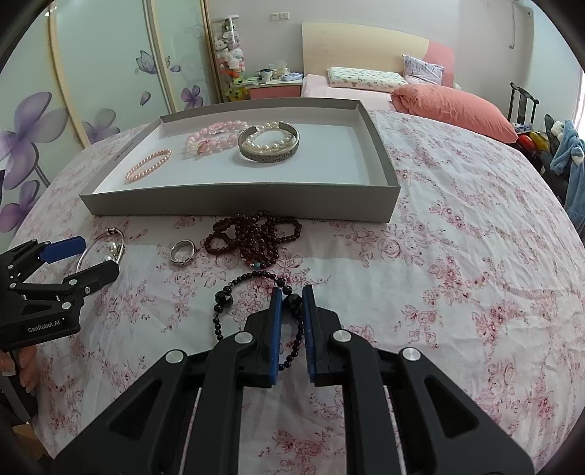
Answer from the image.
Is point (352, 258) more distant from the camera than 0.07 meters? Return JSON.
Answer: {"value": true}
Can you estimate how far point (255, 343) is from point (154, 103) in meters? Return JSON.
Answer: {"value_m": 1.627}
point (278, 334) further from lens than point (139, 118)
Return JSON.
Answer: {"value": false}
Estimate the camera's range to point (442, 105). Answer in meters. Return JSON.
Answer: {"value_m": 0.760}
